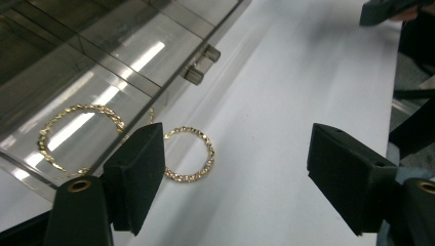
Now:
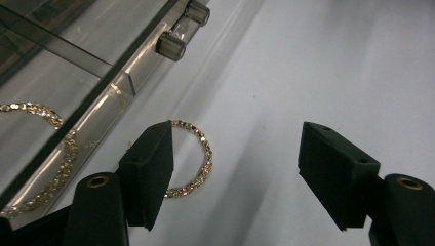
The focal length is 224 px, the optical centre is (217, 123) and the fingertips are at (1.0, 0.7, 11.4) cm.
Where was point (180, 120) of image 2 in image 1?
[191, 127]
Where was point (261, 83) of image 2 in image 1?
[252, 105]
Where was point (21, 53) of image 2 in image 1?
[77, 68]
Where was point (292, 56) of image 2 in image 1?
[276, 87]
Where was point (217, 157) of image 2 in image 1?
[218, 156]
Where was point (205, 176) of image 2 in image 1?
[209, 169]
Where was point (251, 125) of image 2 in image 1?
[244, 135]
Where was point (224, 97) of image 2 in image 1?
[224, 114]
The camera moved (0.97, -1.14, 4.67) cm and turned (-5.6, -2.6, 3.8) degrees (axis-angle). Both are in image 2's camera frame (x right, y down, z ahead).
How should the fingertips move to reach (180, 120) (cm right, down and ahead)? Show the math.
In image 1: (191, 127)
Lens distortion: small
Without the rotation = (191, 127) rotated by (5.6, 2.6, -3.8) degrees = (201, 106)
Shift in x = 201 - 180 = 21 px
Pixels from centre = 201 - 217 = -16 px
Depth = (focal length * move right - pixels from centre * move ahead) / shift = (224 * 0.97 - (-16) * 4.67) / 21 = (217.28 - (-74.72)) / 21 = 292 / 21 = 13.9 cm
Right of the camera = (x - centre x) * depth / focal length = (180 - 217) * 13.9 / 224 = -2.3 cm
Down from the camera = (y - centre y) * depth / focal length = (120 - 123) * 13.9 / 224 = -0.2 cm
From the fingertips = (right, down, depth) - fingertips = (-2.3, -0.2, 13.9) - (1.0, 0.7, 11.4) = (-3.3, -0.9, 2.5) cm
Between the fingers? no
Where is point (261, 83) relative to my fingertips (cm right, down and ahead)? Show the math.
In image 1: (252, 105)
Lens distortion: small
Without the rotation = (252, 105) rotated by (5.6, 2.6, -3.8) degrees = (261, 80)
Shift in y = 80 - 83 = -3 px, too small to triangulate
Depth by eye ≈ 15.4 cm
Right of the camera = (x - centre x) * depth / focal length = (261 - 217) * 15.4 / 224 = 3.0 cm
Down from the camera = (y - centre y) * depth / focal length = (83 - 123) * 15.4 / 224 = -2.8 cm
From the fingertips = (right, down, depth) - fingertips = (3.0, -2.8, 15.4) - (1.0, 0.7, 11.4) = (2.0, -3.5, 4.0) cm
Between the fingers? no
